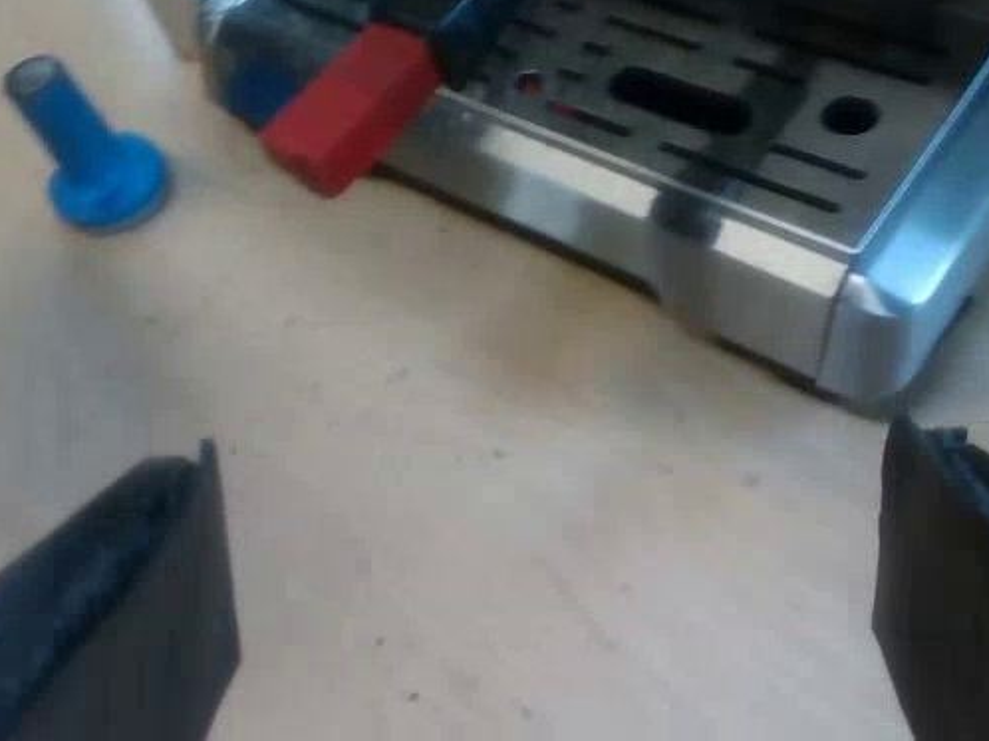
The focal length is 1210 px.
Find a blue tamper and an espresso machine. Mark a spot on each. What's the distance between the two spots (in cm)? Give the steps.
Blue tamper: pixel (108, 183), depth ≈ 50.4 cm
Espresso machine: pixel (797, 70), depth ≈ 42.0 cm
Gap across the image ≈ 27.0 cm
Depth gap = 50.4 − 42.0 = 8.4 cm
Straight-line distance = √(gap across the image² + depth gap²) = √(27.0² + 8.4²) = 28.3 cm
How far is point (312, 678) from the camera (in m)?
0.38
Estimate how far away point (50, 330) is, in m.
0.49
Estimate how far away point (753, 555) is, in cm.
37.4
